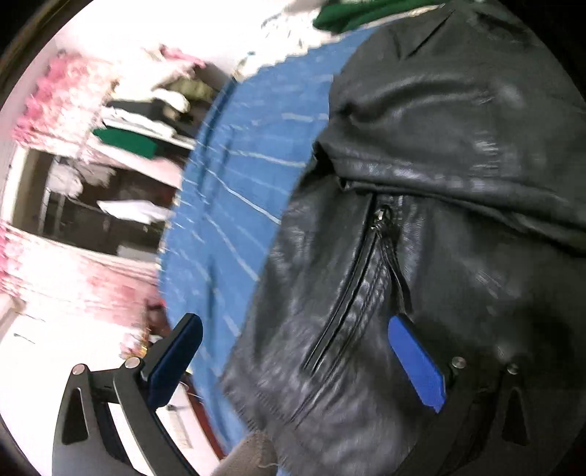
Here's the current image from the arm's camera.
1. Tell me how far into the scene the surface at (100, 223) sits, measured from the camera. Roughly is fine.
It's 1.86 m away.
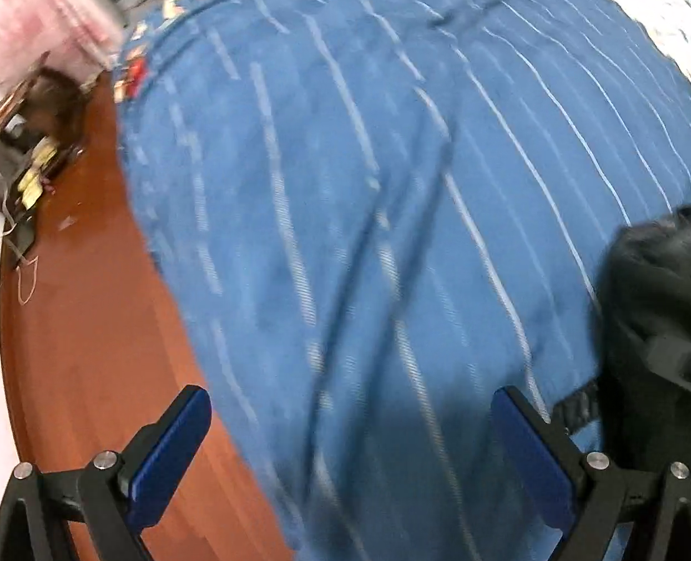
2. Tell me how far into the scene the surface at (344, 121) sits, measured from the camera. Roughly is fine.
It's 0.22 m away.
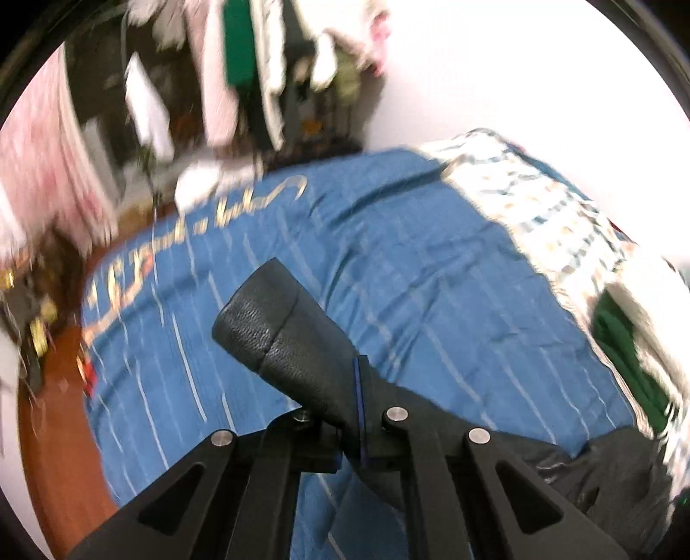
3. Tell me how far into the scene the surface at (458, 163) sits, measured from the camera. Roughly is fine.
It's 0.58 m away.
